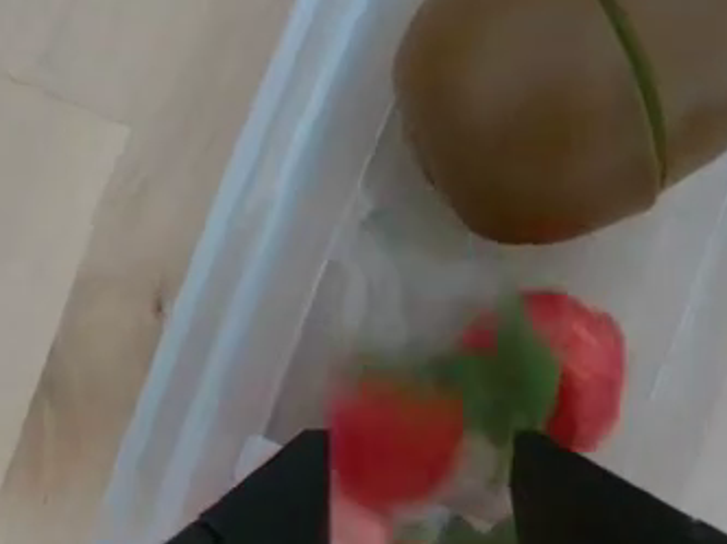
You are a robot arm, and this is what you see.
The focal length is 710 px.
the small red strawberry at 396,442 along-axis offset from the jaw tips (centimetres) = 1.0
